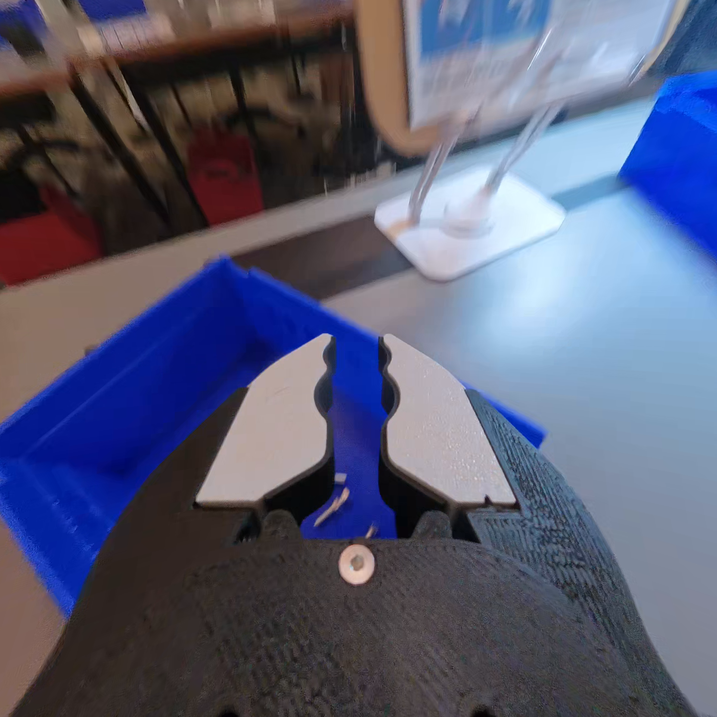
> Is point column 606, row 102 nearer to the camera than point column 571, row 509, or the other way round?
point column 571, row 509
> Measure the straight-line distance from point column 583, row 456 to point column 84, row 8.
around 1843 millimetres
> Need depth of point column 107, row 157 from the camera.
around 2027 millimetres
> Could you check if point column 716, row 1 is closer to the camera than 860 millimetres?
no
